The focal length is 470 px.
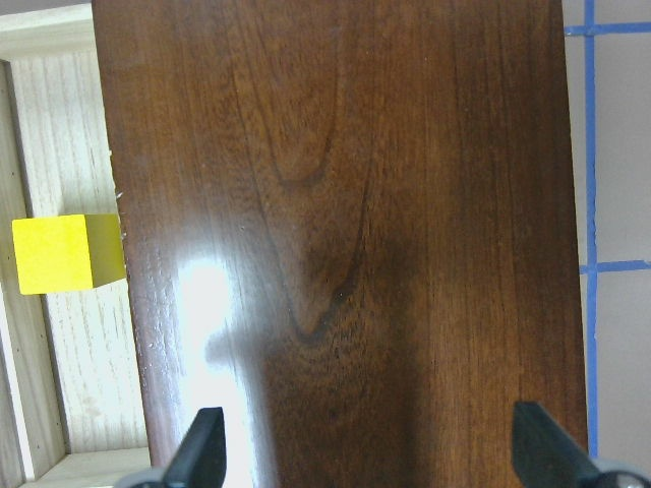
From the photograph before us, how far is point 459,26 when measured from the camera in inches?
10.68

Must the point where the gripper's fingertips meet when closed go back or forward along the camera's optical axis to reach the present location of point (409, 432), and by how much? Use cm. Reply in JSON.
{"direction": "forward", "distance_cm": 12.7}

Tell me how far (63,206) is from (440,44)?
1.187 feet

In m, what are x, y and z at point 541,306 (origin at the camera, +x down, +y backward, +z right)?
(0.038, -0.281, 0.126)

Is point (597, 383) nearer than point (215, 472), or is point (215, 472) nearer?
point (215, 472)

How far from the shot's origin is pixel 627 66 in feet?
1.556

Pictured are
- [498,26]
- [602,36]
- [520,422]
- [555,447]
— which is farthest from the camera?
[602,36]

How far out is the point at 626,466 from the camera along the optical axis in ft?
1.664

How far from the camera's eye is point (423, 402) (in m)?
0.286

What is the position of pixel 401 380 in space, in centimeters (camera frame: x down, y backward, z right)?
(8.3, -28.5, 4.3)

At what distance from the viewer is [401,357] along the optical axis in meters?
0.284

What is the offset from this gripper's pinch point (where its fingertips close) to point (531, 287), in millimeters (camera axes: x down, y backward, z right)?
(-32, -120, 108)

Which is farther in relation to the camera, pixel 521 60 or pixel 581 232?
pixel 581 232

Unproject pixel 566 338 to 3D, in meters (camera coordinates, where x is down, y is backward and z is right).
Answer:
(0.057, -0.282, 0.142)

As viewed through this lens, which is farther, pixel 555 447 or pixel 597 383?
pixel 597 383

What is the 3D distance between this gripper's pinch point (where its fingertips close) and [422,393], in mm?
137

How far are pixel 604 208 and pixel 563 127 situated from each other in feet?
0.858

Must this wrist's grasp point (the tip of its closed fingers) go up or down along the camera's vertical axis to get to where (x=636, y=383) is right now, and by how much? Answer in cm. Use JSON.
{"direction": "down", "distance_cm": 9.2}

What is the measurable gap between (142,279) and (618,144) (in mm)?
470

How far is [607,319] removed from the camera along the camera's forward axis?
0.494 meters

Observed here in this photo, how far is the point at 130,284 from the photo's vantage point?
27.4 cm

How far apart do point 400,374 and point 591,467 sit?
0.175m

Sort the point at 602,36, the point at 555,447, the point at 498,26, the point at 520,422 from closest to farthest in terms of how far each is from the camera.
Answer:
the point at 555,447
the point at 520,422
the point at 498,26
the point at 602,36

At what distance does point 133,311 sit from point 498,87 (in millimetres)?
250

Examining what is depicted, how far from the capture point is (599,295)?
1.613ft

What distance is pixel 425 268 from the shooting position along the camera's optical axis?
280mm

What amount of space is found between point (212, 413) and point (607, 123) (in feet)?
1.627
